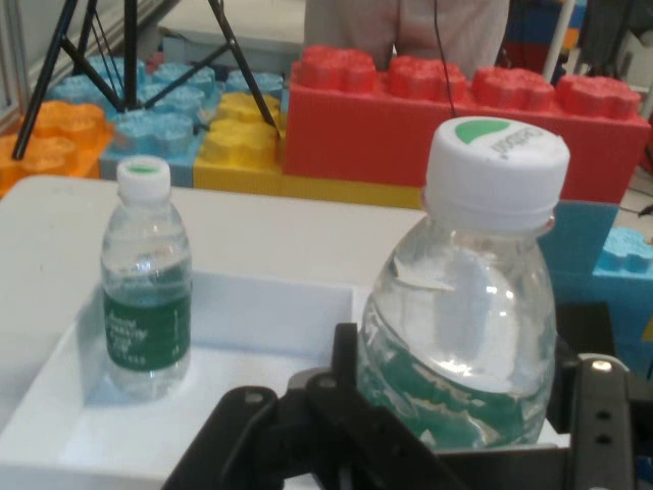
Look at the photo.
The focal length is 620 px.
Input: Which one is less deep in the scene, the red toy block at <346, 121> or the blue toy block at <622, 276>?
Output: The red toy block.
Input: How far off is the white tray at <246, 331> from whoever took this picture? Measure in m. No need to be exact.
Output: 0.52 metres.
